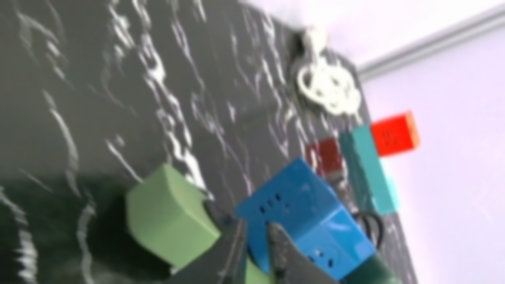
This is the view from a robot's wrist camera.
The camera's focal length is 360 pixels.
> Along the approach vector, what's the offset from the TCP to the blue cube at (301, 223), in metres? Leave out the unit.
0.030
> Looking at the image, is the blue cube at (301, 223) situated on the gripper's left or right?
right
